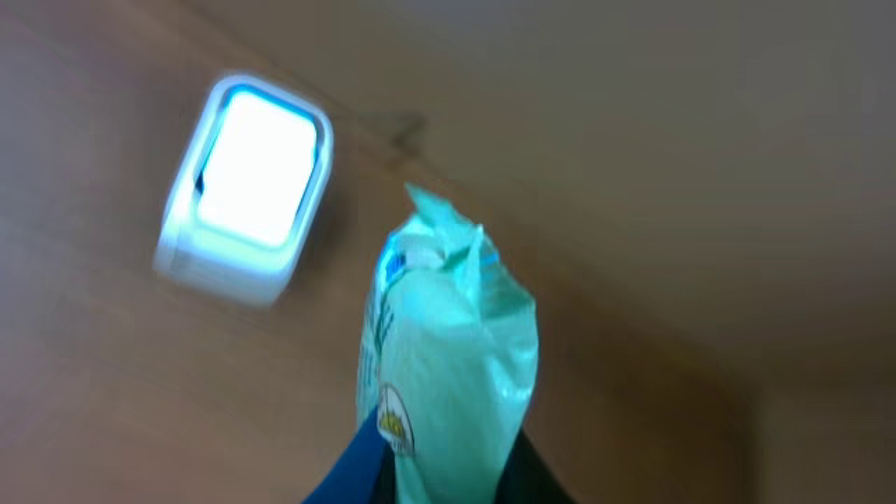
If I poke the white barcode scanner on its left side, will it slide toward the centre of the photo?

yes

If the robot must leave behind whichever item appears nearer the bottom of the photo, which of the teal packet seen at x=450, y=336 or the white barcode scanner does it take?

the white barcode scanner

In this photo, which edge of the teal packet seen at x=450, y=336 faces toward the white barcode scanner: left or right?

left

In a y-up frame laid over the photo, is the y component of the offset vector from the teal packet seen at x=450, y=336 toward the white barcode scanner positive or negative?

positive

